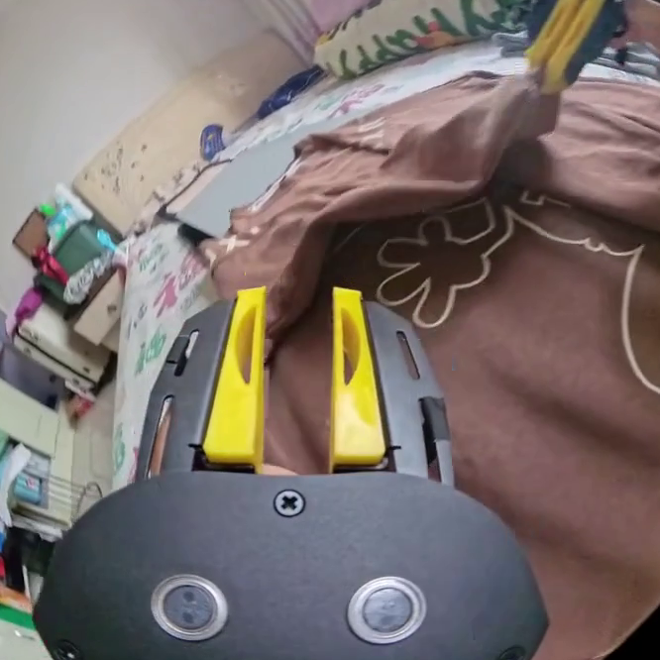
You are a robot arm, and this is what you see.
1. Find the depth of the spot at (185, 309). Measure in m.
0.705 metres
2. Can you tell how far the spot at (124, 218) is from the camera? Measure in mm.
2260 millimetres
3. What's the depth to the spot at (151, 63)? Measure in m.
1.702 metres
